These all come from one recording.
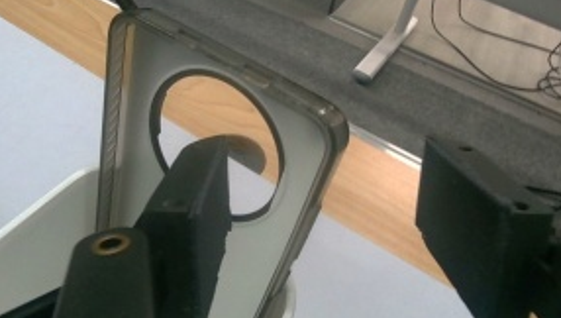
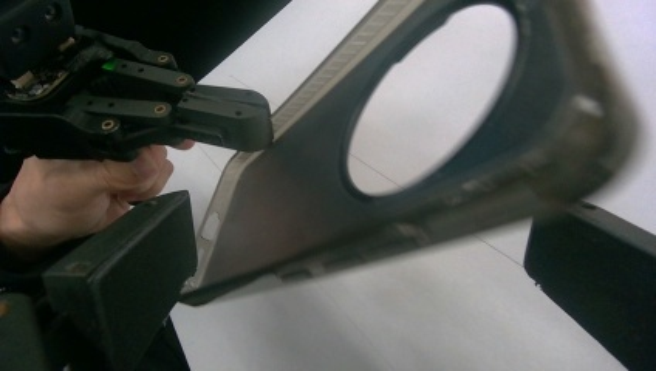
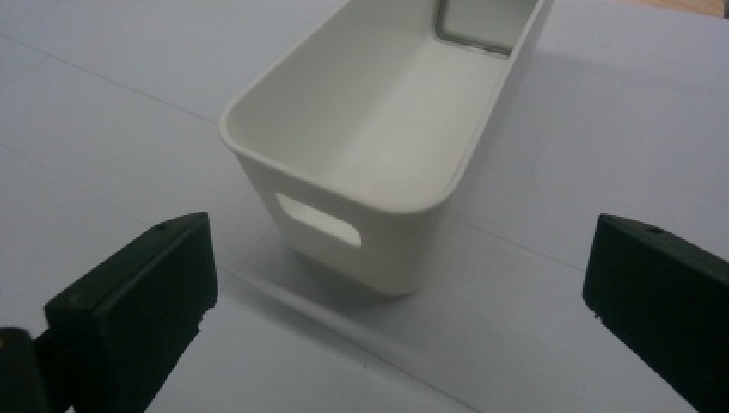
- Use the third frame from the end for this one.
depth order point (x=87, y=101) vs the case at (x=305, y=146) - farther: point (x=87, y=101)
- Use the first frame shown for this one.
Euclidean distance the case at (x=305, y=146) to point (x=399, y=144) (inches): 49
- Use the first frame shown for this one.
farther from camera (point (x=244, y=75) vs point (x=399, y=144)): point (x=399, y=144)
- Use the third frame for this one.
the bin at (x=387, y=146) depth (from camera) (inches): 10
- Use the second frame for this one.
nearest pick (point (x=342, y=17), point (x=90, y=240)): point (x=90, y=240)
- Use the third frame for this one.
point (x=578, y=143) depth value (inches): 10
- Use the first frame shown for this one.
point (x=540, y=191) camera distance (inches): 50
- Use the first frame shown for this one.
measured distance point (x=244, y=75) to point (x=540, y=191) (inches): 56
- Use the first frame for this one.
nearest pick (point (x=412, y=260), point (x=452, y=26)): point (x=412, y=260)
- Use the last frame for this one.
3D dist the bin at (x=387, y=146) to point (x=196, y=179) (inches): 5
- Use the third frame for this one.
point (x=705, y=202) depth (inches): 9
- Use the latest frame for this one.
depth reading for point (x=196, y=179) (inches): 10
